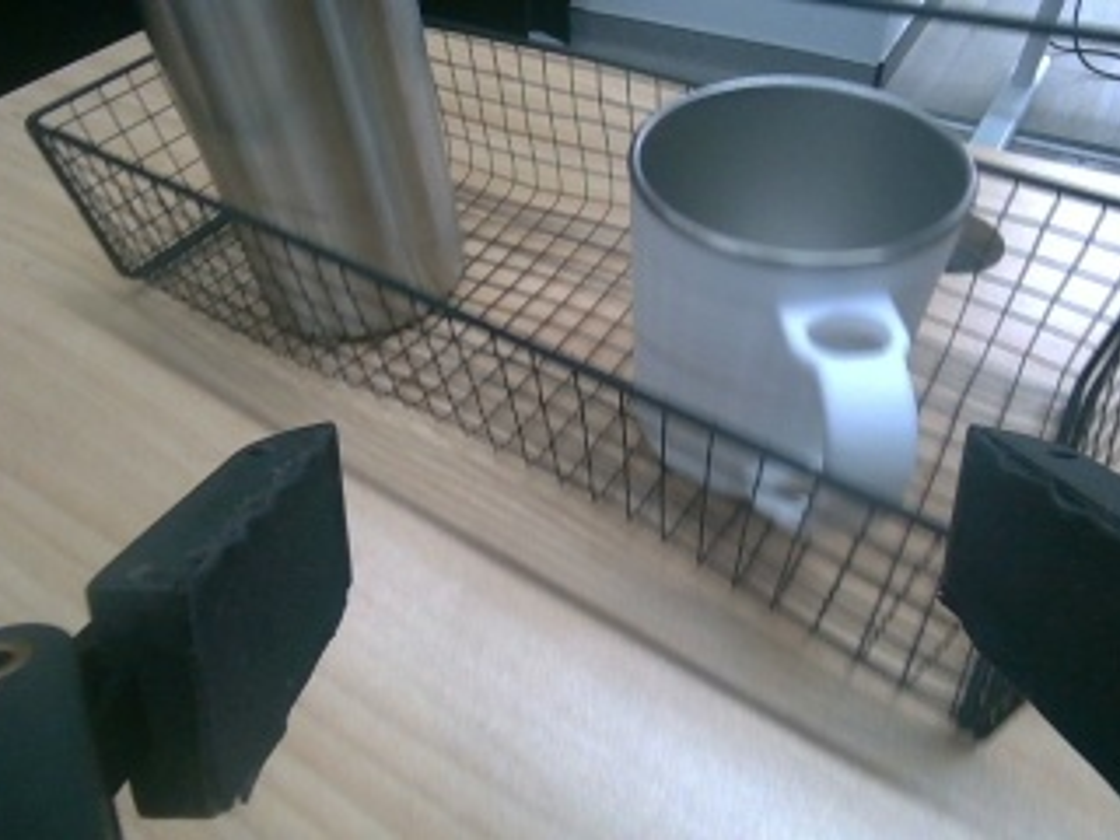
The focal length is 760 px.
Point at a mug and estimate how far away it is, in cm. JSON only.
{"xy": [792, 299], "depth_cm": 17.2}
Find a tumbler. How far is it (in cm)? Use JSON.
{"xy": [320, 141], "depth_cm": 25.2}
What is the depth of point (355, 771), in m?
0.201
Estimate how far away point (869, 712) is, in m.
0.204
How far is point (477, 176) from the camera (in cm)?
38.7
